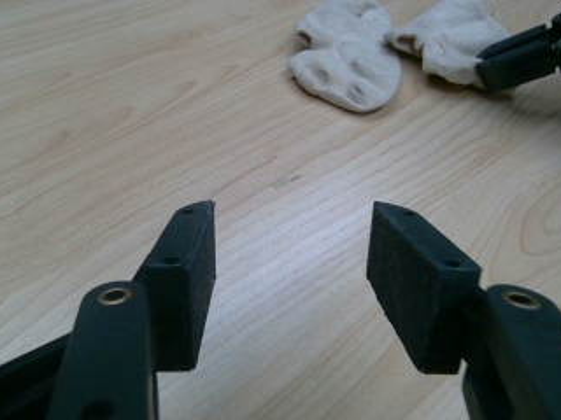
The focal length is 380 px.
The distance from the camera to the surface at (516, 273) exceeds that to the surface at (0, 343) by 42 mm.
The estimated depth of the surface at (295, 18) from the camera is 340 mm.
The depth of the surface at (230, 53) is 298 mm.
